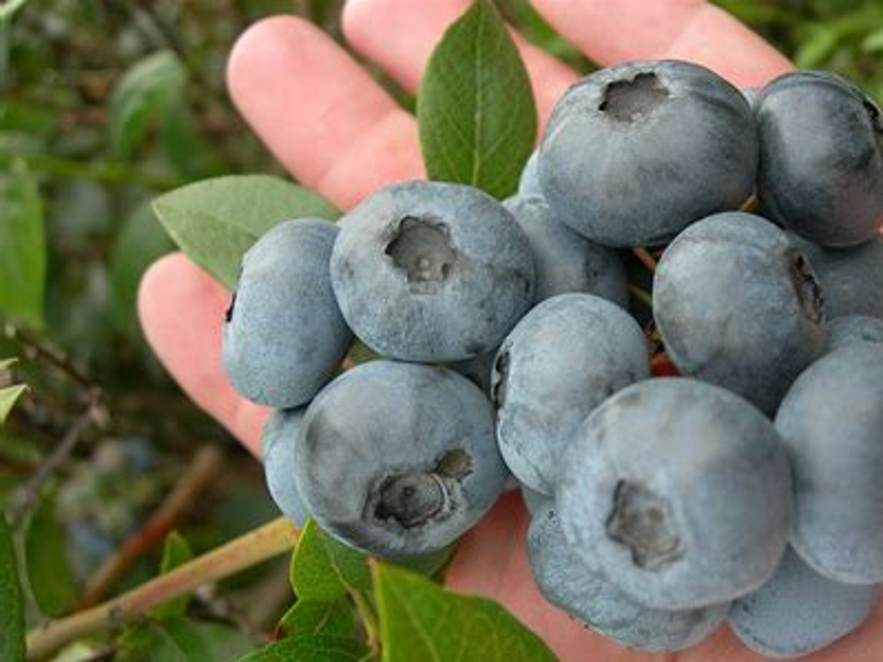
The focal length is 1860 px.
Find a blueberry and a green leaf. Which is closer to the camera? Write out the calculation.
Blueberry: pixel (870, 461), depth ≈ 19.1 cm
Green leaf: pixel (233, 218), depth ≈ 25.3 cm
Comparison: 19.1 < 25.3
Answer: blueberry
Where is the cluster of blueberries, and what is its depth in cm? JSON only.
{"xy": [576, 379], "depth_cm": 20.0}
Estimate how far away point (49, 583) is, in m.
0.27
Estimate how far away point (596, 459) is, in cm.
19.1
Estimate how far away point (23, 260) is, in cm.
28.6
